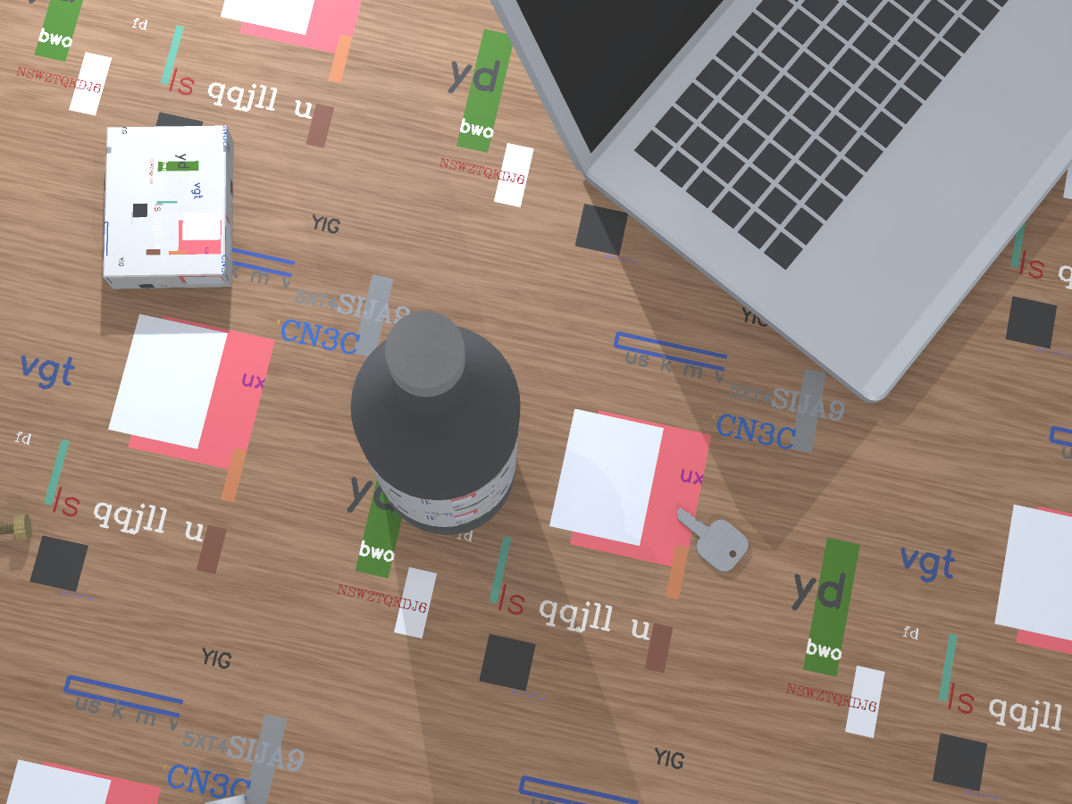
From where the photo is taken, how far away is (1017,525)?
908mm

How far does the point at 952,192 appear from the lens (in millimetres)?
932

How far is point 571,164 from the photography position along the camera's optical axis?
37.07 inches

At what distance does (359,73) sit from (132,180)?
14.7cm

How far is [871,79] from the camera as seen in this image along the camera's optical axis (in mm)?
942

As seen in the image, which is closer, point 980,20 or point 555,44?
point 555,44

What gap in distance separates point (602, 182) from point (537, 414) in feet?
0.456

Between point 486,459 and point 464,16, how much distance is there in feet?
1.161

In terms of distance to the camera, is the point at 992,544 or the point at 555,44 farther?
the point at 992,544

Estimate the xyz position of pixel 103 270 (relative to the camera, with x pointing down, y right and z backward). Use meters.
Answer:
(-0.073, -0.240, -0.897)

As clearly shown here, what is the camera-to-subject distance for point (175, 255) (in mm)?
898

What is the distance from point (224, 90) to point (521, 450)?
0.900 ft

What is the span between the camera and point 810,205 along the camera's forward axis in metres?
0.927

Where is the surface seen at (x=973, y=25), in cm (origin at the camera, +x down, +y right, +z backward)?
(-22.1, 25.7, -95.1)

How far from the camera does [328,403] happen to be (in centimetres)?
91.2

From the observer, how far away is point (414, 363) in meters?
0.610
